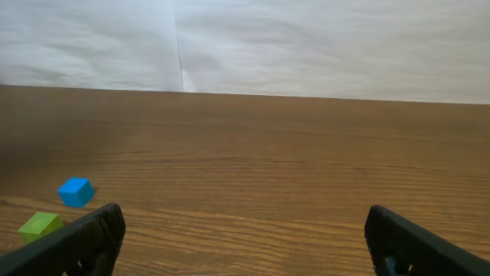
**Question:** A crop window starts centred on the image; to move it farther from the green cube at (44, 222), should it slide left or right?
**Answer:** right

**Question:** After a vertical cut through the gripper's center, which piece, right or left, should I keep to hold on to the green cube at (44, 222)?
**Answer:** left

